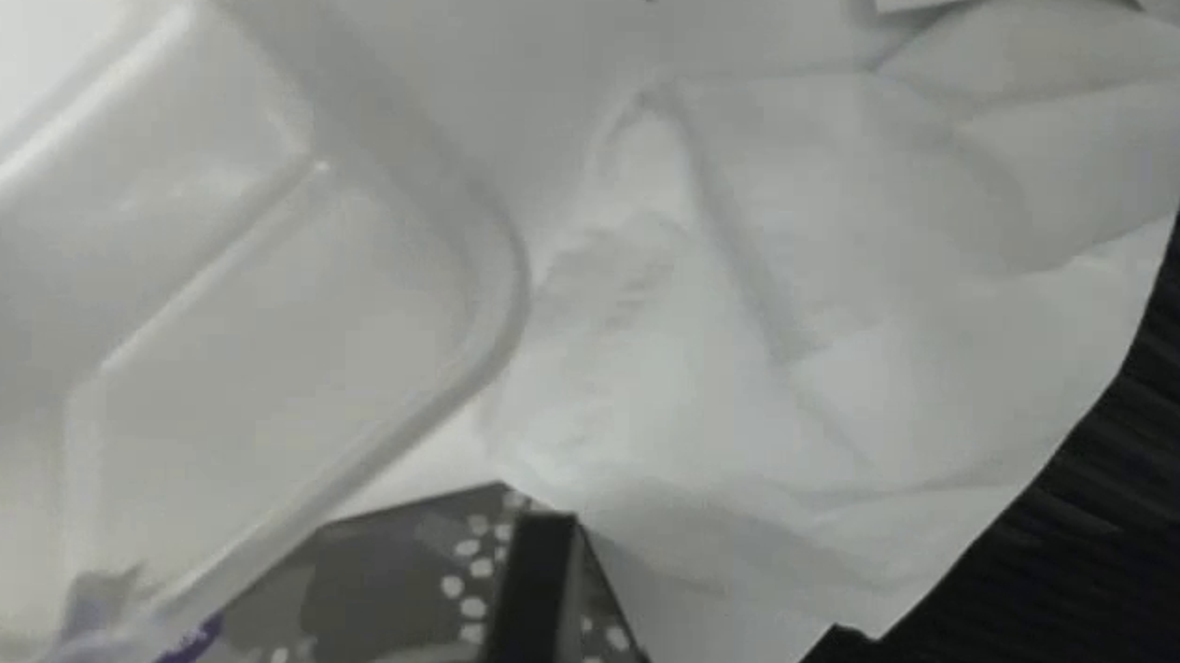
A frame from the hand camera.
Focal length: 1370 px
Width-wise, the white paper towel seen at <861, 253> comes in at 11.2 cm.
